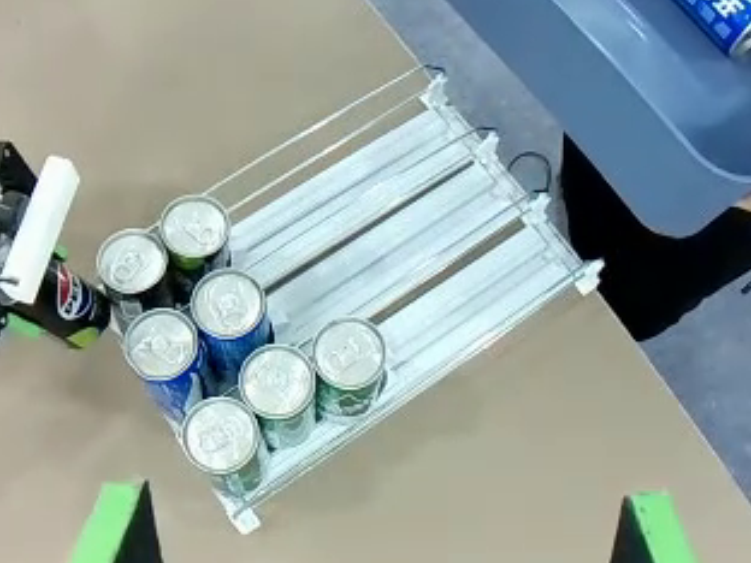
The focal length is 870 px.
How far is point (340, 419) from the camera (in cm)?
67.9
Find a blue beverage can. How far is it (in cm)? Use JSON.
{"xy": [164, 352], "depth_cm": 57.4}
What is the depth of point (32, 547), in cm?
65.3
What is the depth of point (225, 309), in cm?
58.7
